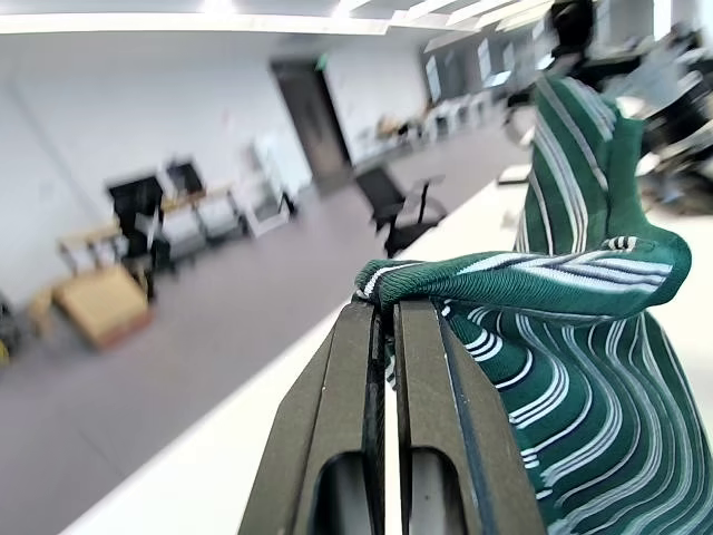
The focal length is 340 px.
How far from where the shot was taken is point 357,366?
0.068m

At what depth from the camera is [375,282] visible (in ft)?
0.300

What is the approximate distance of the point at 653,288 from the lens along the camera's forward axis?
0.122m

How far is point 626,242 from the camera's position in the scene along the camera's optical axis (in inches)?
6.01

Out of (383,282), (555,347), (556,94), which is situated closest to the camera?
(383,282)

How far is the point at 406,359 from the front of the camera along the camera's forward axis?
68 mm

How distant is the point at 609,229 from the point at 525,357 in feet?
0.355

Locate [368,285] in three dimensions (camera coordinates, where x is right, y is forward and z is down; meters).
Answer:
(0.000, 0.092, 0.000)

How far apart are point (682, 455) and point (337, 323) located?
0.601 feet

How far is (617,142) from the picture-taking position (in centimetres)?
17.2

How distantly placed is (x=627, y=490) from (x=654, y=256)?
106mm

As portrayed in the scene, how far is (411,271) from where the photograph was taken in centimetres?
9.2

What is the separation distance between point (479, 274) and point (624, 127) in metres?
0.149

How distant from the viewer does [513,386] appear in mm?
120

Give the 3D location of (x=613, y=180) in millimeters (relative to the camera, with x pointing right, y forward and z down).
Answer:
(127, 175, -55)

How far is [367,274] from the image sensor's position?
0.095 metres

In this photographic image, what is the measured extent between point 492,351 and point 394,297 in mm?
49

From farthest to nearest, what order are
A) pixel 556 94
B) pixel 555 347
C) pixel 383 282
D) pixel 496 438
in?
pixel 556 94 > pixel 555 347 > pixel 383 282 > pixel 496 438

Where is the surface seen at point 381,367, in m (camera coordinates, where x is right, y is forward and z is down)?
(0.003, 0.073, 0.018)

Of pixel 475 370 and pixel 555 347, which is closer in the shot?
pixel 475 370

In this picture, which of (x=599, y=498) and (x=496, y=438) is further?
(x=599, y=498)

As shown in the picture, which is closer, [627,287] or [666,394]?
[627,287]

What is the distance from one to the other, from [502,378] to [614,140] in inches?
5.67
